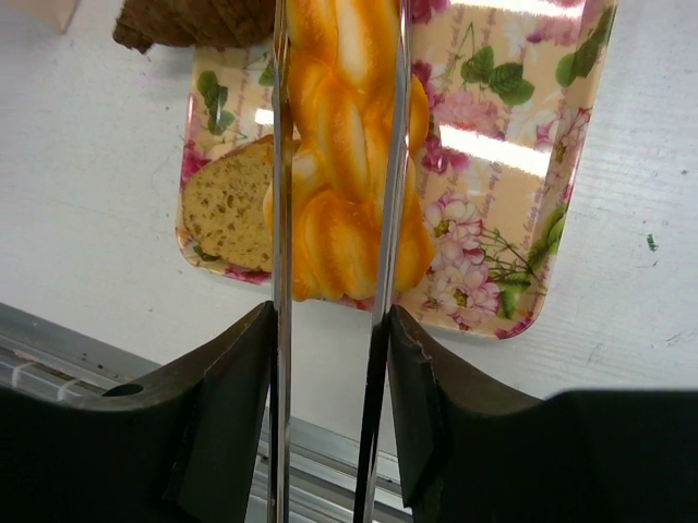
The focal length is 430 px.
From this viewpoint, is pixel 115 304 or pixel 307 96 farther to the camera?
pixel 115 304

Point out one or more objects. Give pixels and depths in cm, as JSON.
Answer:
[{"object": "brown bun", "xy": [197, 22], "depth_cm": 21.8}, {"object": "floral tray", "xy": [491, 185], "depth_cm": 21.9}, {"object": "orange braided loaf", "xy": [339, 143], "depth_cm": 16.5}, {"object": "toast slice", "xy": [230, 201], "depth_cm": 24.2}]

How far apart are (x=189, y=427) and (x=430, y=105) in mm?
201

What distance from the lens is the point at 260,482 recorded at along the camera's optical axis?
28.7 cm

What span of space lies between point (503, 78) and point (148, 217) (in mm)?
235

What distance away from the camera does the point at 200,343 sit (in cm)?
28.7

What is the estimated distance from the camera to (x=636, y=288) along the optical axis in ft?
0.678

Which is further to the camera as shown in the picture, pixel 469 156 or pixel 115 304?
pixel 115 304

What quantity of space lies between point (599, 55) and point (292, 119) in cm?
14.0

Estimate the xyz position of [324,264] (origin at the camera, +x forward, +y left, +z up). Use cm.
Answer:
(17.5, 1.0, 0.1)

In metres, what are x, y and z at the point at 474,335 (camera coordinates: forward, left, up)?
(0.217, -0.064, -0.034)

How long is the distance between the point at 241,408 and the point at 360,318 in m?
0.151

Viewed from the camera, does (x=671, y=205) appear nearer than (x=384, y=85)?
No

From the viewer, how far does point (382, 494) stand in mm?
262

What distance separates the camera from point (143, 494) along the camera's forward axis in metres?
0.060

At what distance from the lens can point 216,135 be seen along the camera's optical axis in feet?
0.865

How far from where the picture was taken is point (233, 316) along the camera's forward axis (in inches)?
10.90

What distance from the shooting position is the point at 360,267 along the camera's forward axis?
0.173m
